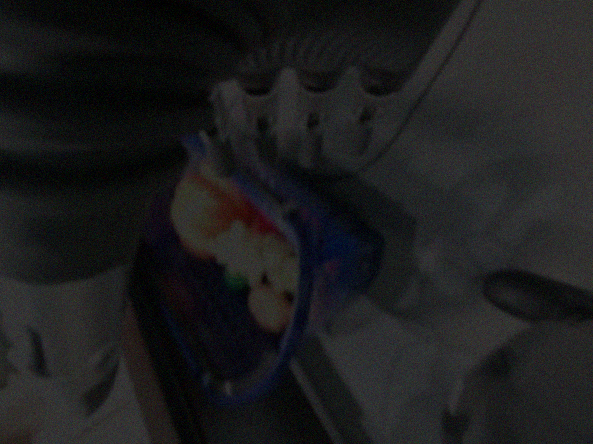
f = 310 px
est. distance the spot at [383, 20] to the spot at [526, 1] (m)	0.65
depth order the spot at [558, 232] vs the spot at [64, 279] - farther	spot at [558, 232]
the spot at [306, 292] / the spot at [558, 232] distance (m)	0.43
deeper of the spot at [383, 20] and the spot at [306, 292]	spot at [306, 292]
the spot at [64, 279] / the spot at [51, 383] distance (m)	0.03
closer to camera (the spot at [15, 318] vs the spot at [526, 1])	spot at [15, 318]
